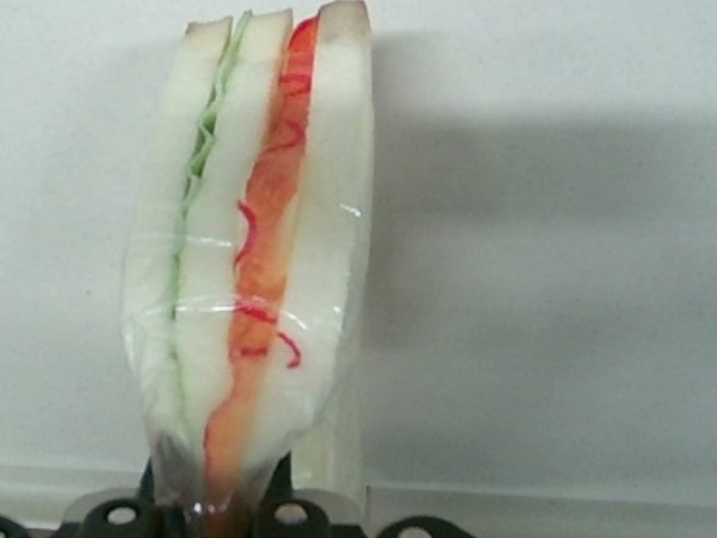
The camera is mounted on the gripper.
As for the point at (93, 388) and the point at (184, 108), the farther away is the point at (93, 388).
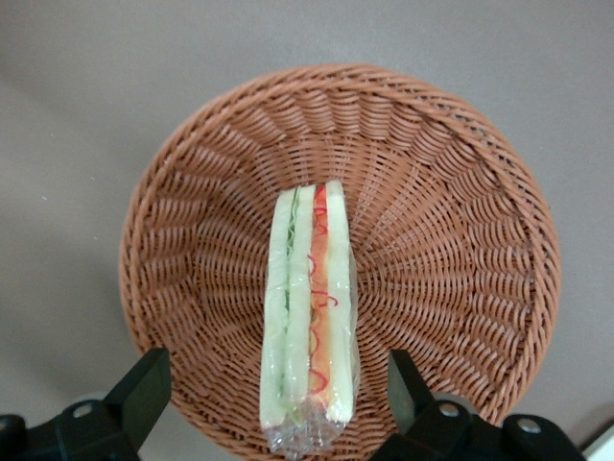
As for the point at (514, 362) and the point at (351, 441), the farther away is the point at (351, 441).
